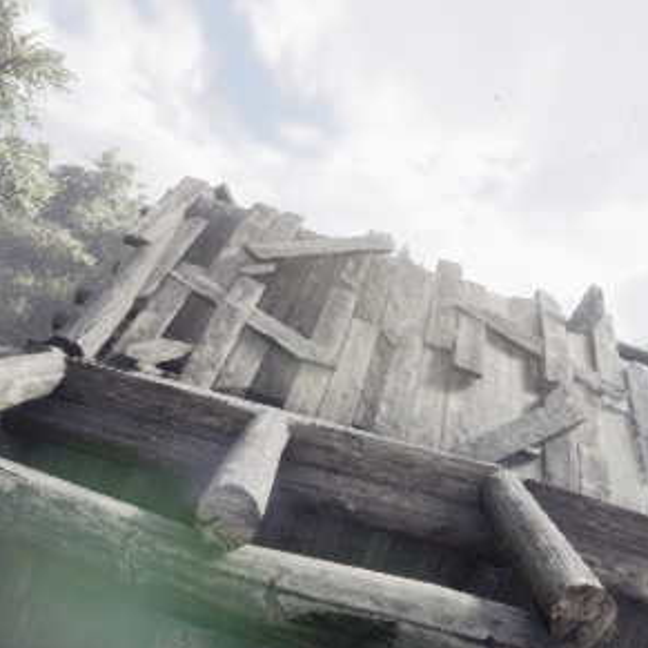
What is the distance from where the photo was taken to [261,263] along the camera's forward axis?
9.78m

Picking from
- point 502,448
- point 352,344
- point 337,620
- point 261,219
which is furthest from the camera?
point 261,219

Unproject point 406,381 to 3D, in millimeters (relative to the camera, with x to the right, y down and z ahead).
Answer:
(965, 739, 8593)

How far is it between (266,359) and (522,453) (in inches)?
122

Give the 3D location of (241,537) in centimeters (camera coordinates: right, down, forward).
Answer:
(-53, 137, 436)

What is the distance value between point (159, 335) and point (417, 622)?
4.87m

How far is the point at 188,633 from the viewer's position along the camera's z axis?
4.23 metres

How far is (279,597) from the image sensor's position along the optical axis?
13.9ft

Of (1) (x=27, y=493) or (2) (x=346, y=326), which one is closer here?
(1) (x=27, y=493)

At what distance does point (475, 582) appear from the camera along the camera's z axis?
6373 millimetres

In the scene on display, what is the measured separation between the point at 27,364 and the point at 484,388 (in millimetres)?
5433

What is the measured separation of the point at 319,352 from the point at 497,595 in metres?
3.44

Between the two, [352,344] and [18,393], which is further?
[352,344]

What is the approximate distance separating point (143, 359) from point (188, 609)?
11.4 feet

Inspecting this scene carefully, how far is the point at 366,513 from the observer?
645cm

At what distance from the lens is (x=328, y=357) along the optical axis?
8468mm

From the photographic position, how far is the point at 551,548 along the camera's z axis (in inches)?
189

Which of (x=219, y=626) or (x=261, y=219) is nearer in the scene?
(x=219, y=626)

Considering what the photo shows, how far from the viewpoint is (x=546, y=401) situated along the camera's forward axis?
29.2ft

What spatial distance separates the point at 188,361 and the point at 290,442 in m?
1.82

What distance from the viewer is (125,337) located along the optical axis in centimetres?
793

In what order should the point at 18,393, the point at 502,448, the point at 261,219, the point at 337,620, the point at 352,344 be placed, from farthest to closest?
the point at 261,219, the point at 352,344, the point at 502,448, the point at 18,393, the point at 337,620

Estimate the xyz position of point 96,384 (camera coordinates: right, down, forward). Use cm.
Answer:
(-218, 60, 667)
